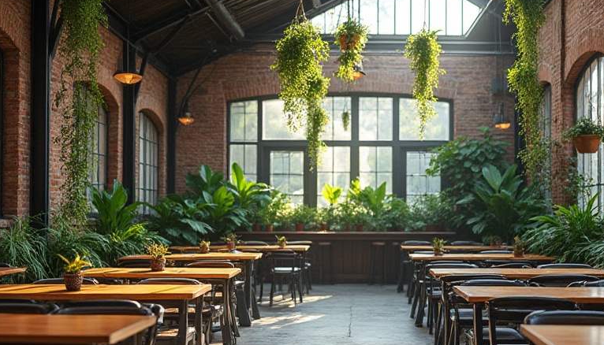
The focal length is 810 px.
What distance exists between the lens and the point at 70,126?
8798mm

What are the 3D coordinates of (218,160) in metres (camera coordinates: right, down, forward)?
(-1.57, -0.23, 15.41)

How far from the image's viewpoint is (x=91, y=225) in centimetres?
1019

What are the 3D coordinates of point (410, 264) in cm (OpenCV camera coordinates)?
(165, 140, 1214)

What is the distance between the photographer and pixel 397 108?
15421 millimetres

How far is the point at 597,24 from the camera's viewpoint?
10.1 meters

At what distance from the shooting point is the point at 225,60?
15.5 m

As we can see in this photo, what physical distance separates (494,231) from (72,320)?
10156 millimetres

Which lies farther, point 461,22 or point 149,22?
point 461,22

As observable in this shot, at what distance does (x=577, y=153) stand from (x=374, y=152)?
4.53 metres

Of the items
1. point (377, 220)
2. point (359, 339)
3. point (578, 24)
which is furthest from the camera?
point (377, 220)

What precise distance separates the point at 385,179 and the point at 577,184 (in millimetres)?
4892

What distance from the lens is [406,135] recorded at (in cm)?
1536

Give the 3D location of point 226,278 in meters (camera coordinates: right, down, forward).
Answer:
(-0.60, 0.85, 6.50)

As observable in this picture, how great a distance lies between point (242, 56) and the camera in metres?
15.4

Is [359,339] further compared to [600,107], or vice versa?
[600,107]

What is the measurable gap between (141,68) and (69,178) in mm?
4406

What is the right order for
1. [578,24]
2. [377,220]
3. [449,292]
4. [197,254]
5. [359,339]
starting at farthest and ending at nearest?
[377,220] > [578,24] > [197,254] > [359,339] > [449,292]

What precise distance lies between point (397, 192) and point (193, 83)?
4327 millimetres

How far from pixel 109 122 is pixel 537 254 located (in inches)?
256

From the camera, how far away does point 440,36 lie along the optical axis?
50.0 feet

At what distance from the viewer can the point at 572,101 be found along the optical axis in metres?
11.9

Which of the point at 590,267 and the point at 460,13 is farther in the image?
the point at 460,13
